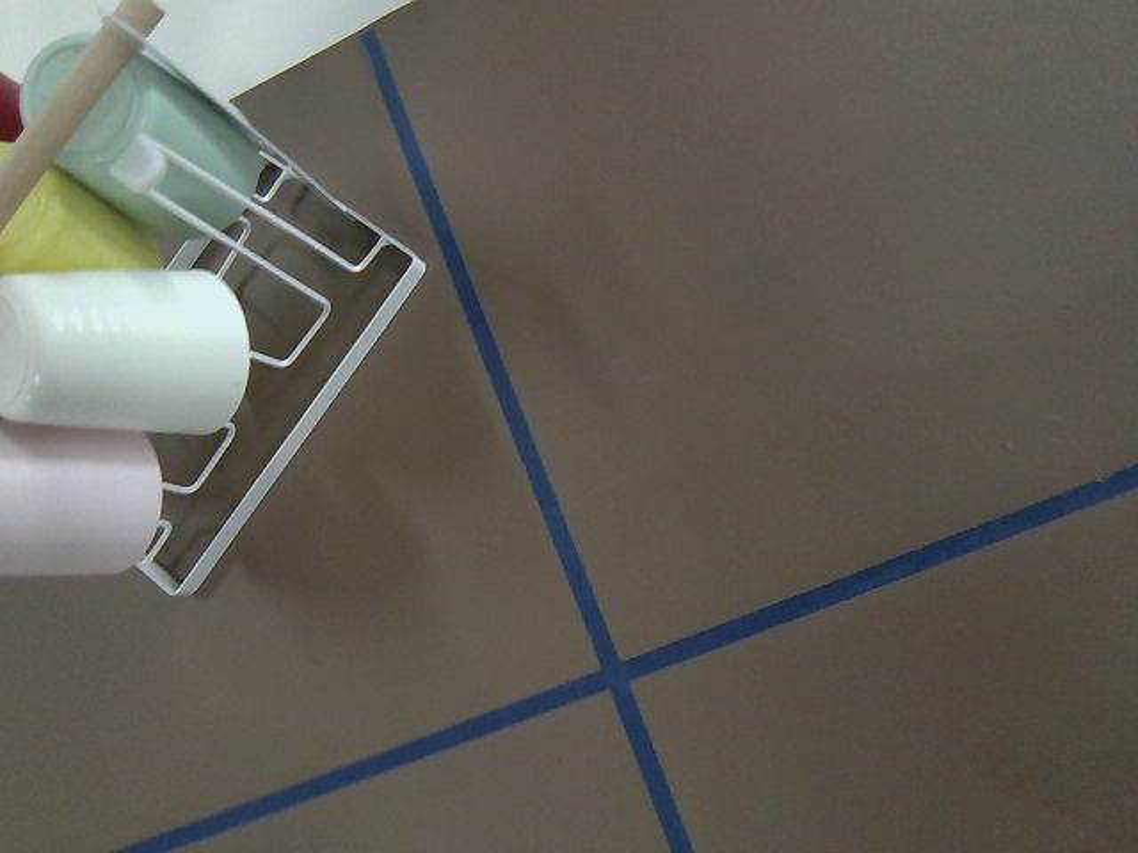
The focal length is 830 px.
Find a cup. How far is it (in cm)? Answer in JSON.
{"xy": [104, 350], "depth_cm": 32.4}
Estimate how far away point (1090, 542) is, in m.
0.358
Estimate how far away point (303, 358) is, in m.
0.456
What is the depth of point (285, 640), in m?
0.436
